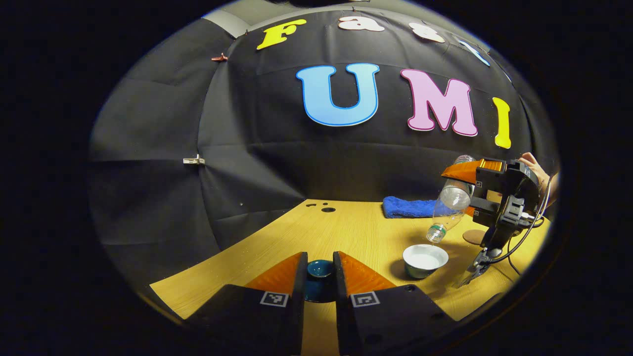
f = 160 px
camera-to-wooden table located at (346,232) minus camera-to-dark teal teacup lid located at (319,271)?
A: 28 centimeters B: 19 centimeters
A: 28 centimeters
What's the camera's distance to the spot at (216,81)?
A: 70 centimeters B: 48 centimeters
B: 48 centimeters
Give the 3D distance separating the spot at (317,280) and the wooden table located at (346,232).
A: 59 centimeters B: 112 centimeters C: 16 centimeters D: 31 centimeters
D: 31 centimeters
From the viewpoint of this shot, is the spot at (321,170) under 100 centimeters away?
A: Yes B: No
A: Yes
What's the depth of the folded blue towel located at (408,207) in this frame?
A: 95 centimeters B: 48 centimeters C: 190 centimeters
B: 48 centimeters
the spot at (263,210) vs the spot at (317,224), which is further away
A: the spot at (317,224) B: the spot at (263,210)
B: the spot at (263,210)
